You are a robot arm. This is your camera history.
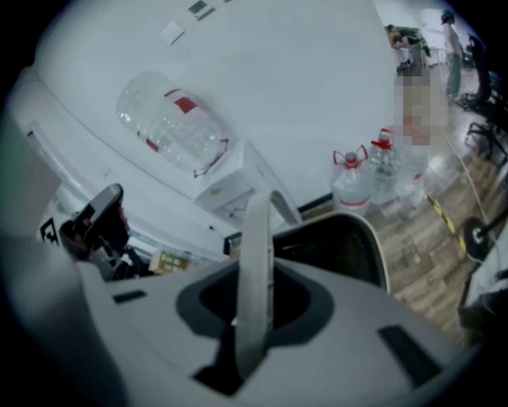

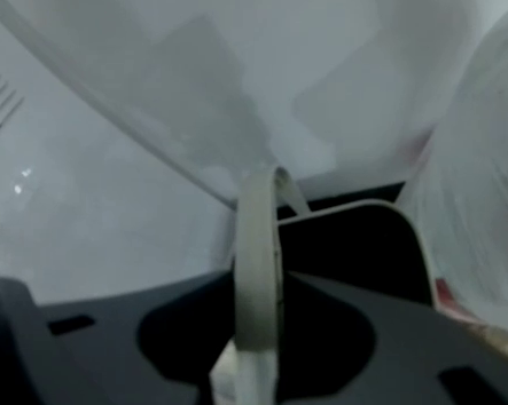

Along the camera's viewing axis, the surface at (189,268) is 26 centimetres out.
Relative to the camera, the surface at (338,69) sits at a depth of 12 centimetres.
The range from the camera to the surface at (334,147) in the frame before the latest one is 60 centimetres.
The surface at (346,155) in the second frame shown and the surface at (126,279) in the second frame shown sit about 33 centimetres from each other.
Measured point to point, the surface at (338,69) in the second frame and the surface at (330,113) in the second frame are 5 centimetres apart.
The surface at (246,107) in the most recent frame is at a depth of 17 centimetres.
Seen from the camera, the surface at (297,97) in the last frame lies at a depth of 15 centimetres.
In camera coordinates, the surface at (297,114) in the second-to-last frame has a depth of 48 centimetres.
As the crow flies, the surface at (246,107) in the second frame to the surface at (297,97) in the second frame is 6 centimetres.
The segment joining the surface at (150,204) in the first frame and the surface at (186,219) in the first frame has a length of 36 centimetres.
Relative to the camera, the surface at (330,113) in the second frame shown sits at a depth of 17 centimetres.
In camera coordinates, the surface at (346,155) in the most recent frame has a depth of 23 centimetres.
